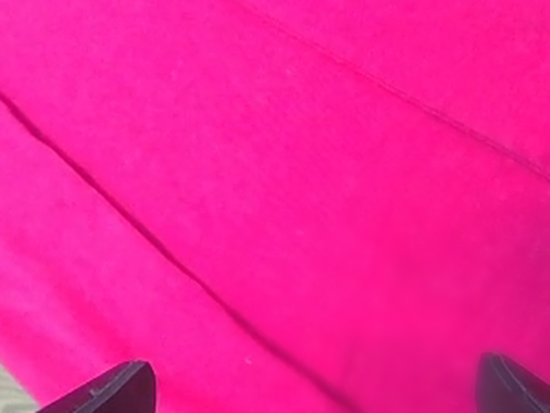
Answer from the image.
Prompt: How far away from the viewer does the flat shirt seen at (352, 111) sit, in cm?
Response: 26.9

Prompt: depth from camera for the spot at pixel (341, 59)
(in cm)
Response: 27.3

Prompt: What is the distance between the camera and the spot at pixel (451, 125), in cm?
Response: 25.2

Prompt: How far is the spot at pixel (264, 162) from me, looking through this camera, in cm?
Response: 28.2

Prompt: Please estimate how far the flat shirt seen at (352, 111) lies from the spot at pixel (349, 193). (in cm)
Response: 3.1

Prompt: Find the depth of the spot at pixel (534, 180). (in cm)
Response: 23.5

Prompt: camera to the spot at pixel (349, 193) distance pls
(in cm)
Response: 26.4

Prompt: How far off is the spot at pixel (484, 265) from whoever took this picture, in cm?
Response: 23.9

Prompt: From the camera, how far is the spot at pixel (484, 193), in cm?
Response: 24.2

